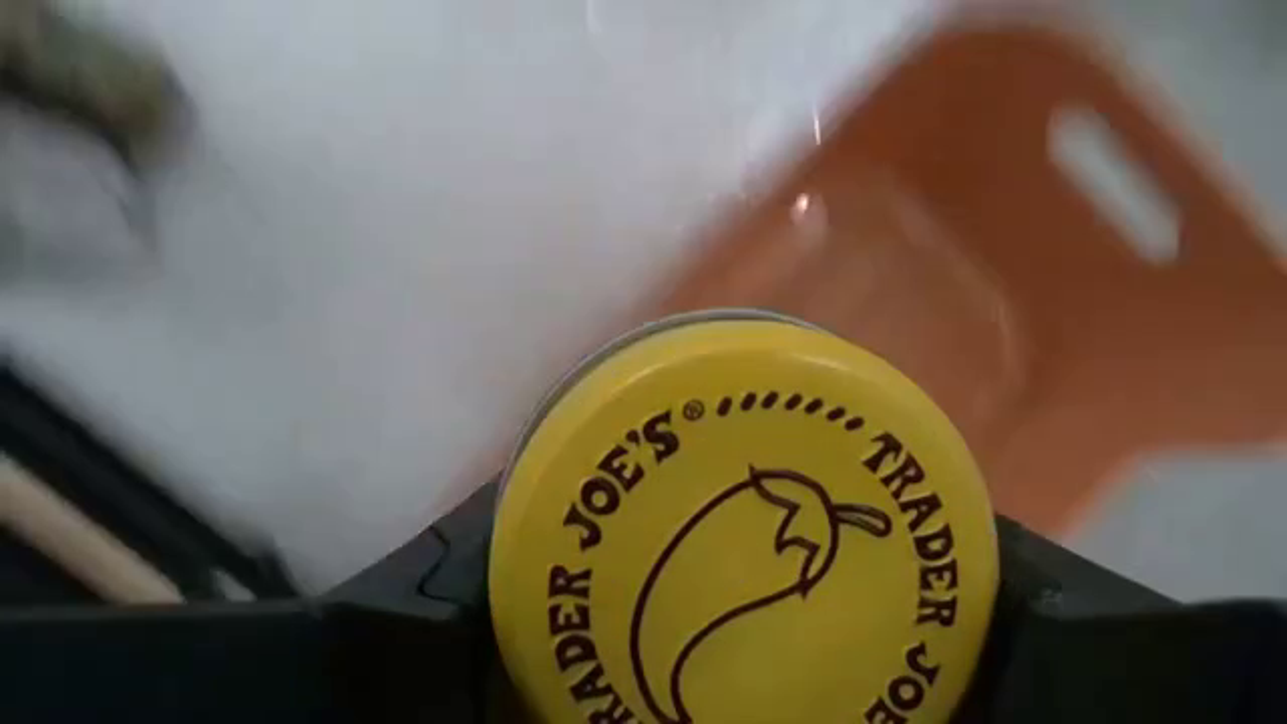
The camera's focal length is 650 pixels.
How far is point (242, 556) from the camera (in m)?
0.303
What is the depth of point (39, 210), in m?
0.285
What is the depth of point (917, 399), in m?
0.066
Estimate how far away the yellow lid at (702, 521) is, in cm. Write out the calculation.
True size ≈ 5.0 cm
Edges: (497, 521), (992, 521)
Size in the image = 992 − 497 = 495 px
Distance from the camera = focal length × true size / size in the image = 650 × 5.0 / 495 = 6.6 cm
